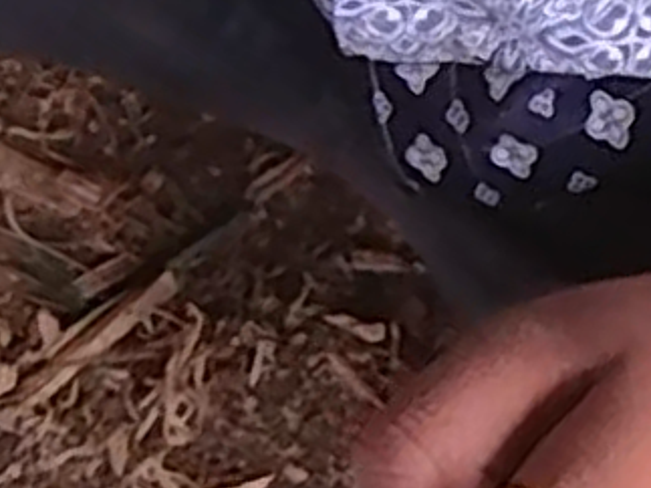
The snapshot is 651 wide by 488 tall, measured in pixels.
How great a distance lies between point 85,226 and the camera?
475 millimetres

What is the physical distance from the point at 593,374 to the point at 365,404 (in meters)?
0.236

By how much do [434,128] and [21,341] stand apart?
0.204 meters

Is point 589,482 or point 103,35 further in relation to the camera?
point 103,35

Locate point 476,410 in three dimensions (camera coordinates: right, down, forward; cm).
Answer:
(2.4, 2.7, 21.4)

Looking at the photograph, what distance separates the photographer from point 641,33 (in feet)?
0.890

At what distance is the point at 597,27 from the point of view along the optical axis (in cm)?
26.8

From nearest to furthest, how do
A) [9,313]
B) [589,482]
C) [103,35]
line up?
1. [589,482]
2. [103,35]
3. [9,313]

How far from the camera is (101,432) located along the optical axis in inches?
17.22

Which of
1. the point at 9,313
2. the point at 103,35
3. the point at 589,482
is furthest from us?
the point at 9,313

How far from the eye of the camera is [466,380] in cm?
21.7

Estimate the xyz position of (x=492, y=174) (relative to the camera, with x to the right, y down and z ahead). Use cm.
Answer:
(4.0, -1.7, 31.6)

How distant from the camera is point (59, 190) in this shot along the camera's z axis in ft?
1.544

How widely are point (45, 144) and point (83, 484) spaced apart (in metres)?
0.140

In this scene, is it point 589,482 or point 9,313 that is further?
point 9,313

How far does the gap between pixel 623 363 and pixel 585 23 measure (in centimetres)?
8.3

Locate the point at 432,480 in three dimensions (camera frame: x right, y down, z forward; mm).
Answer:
(16, 37, 207)

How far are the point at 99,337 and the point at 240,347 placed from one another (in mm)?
51

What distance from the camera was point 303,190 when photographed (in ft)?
1.604

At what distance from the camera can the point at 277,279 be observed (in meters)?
0.469

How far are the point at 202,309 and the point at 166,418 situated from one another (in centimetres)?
4.2

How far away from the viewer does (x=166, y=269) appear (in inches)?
18.15
